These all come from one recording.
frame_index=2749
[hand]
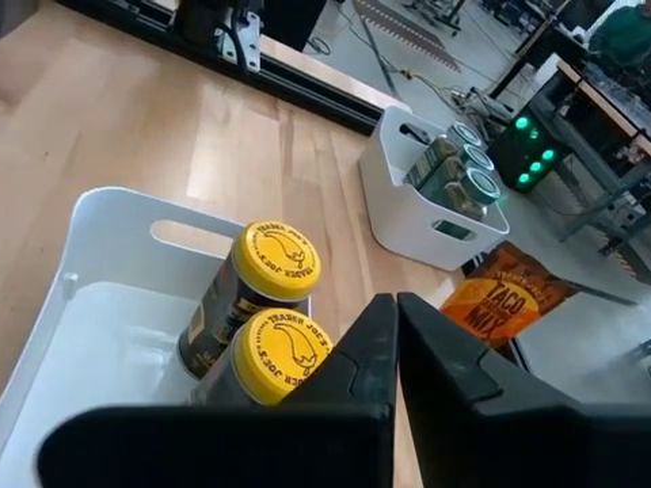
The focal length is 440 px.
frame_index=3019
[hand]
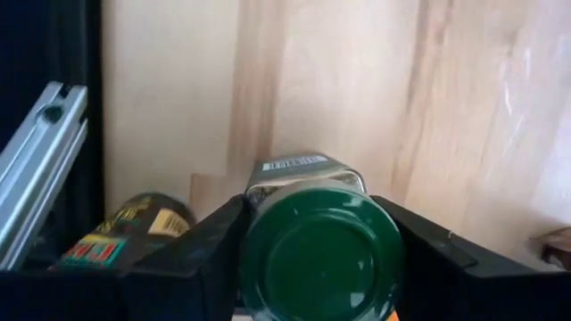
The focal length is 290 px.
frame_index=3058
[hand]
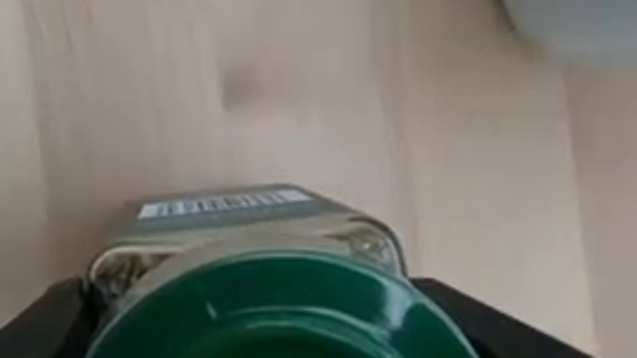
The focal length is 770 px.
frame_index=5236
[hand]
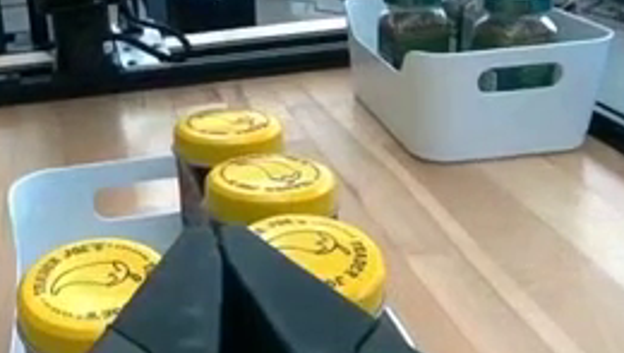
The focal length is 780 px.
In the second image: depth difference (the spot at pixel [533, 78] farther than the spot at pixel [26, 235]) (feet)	0.2
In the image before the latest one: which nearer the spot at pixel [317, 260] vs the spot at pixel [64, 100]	spot at pixel [317, 260]
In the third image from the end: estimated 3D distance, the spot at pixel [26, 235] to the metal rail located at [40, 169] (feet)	0.1
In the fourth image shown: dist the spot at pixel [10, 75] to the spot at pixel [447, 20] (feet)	1.3
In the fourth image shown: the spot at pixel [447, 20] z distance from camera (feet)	2.0
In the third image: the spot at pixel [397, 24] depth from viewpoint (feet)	0.7
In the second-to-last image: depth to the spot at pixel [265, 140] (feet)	0.6
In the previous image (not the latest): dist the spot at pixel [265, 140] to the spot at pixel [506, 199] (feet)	0.2
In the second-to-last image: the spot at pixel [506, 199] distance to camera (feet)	0.7
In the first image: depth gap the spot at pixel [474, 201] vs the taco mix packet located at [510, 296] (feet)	0.2
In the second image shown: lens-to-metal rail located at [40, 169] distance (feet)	0.4
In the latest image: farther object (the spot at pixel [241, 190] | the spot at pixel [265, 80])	spot at pixel [265, 80]
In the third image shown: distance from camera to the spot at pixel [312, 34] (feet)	0.7
